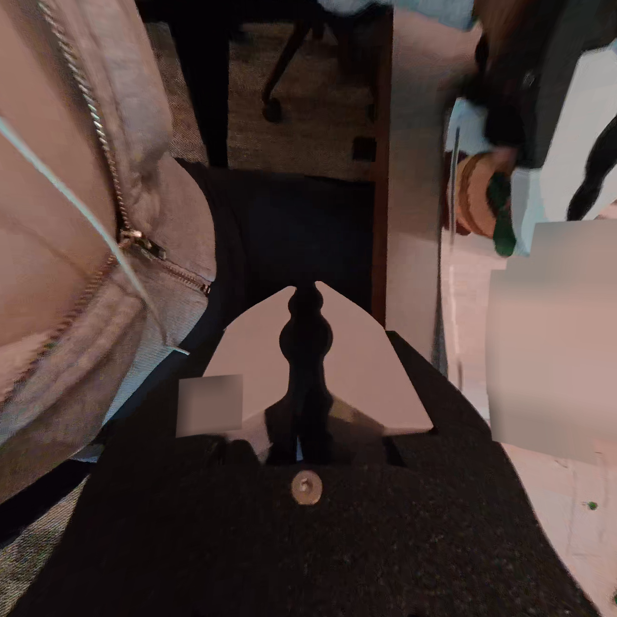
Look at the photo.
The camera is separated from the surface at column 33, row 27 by 75 mm.
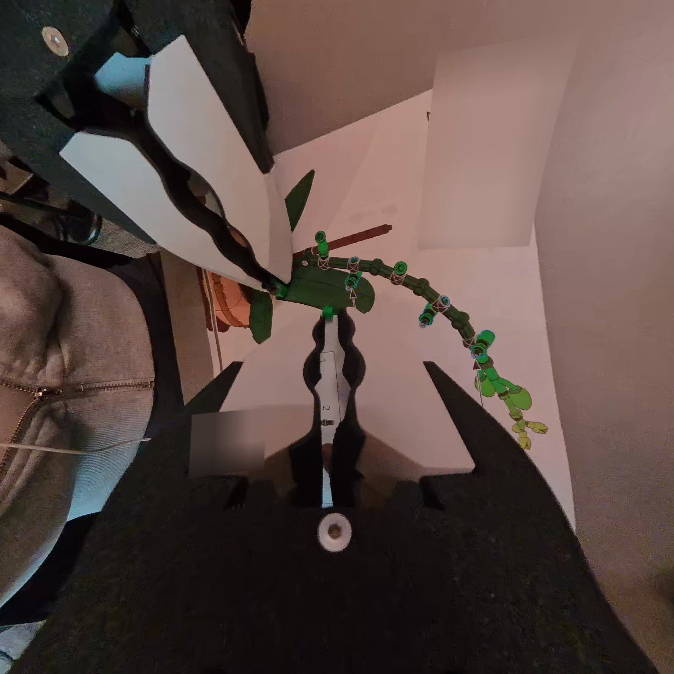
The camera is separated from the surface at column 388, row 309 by 137 mm.
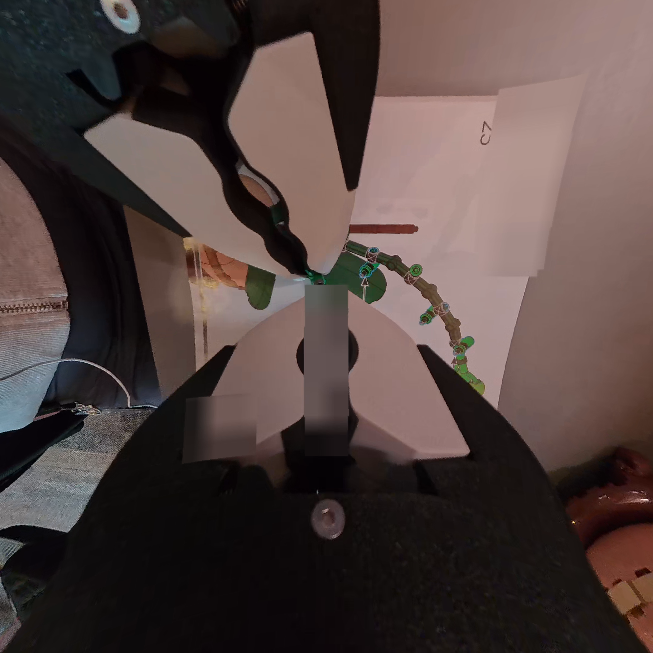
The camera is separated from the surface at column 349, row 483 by 164 mm.
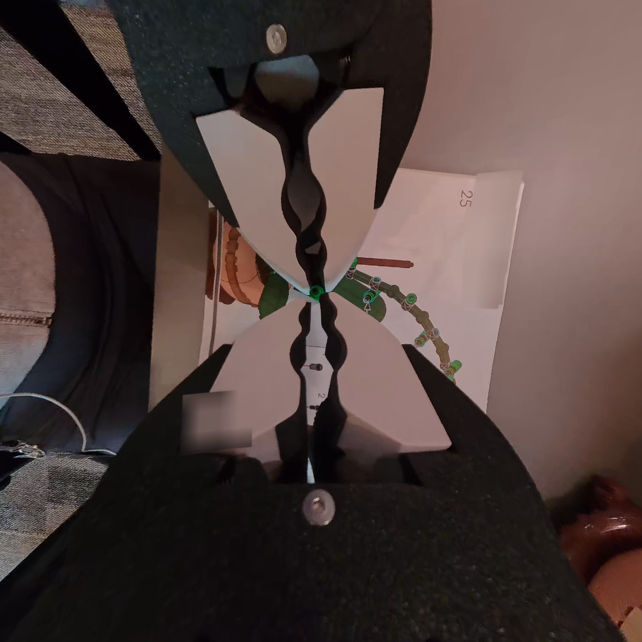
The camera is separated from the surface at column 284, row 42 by 76 mm.
